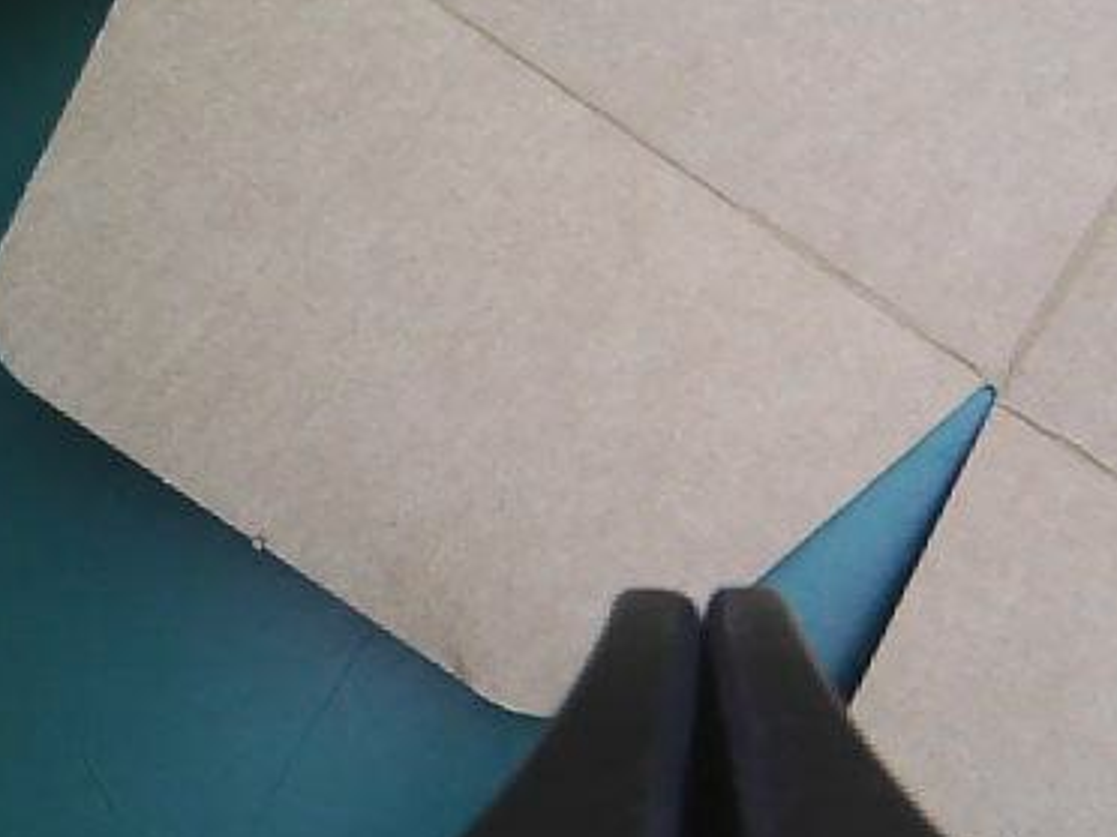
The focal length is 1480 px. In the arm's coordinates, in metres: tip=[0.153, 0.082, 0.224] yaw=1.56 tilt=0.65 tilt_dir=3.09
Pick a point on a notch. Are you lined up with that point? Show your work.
Notch: at (929, 493)
Where the gripper would land if lowered straight down: (654, 714)
Gap right in the image ≈ 0.047 m
Gap up in the image ≈ 0.038 m
Image right, in the arm's axes = (cos(yaw), sin(yaw)) = (cos(1.56), sin(1.56)) = (0.011, 1.000)
Image up, in the arm's axes = (-sin(yaw), cos(yaw)) = (-1.000, 0.011)
Move = gap right × image right + gap up × image up = 0.047 × (0.011, 1.000) + 0.038 × (-1.000, 0.011) = (-0.037, 0.047) m
Target = tip + move = (0.153, 0.082) + (-0.037, 0.047) = (0.116, 0.129) m
Length of the move = √((-0.037)² + 0.047²) = 0.060 m
Lined up (within 0.02 m)? 0.060 ≥ 0.02, so no
